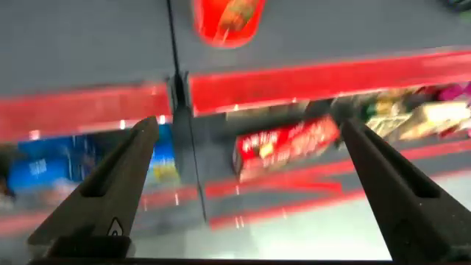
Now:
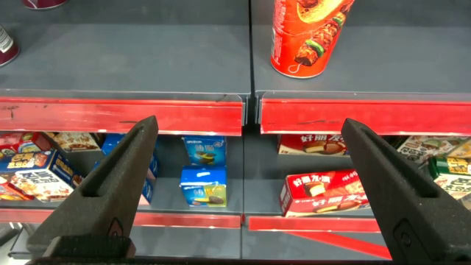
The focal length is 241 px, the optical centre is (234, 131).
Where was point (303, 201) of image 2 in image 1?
[254, 163]
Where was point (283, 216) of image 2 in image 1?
[238, 180]
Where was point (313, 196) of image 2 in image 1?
[263, 157]
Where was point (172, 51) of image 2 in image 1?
[68, 24]
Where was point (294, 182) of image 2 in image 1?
[243, 147]
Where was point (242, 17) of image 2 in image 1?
out of view
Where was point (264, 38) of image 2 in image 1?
[183, 1]
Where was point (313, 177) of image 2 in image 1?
[260, 138]
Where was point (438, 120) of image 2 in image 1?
[369, 79]
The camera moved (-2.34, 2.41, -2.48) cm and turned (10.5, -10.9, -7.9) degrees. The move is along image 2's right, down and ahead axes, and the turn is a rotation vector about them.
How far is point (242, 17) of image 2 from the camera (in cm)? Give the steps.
Match in image 1: out of view, so can't triangulate
Estimated depth ≈ 34.2 cm
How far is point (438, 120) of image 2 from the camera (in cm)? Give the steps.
Match in image 1: (369, 79)
Lens distortion: small
Without the rotation = (369, 79) rotated by (-10.5, 10.9, 7.9) degrees = (438, 145)
Disparity in y = 145 - 120 = 25 px
Pixels from centre = 145 - 131 = 14 px
Depth = (focal length * move down - pixels from centre * move ahead) / disparity = (241 * 2.41 - 14 * (-2.48)) / 25 = (580.81 - (-34.72)) / 25 = 615.53 / 25 = 24.6 cm
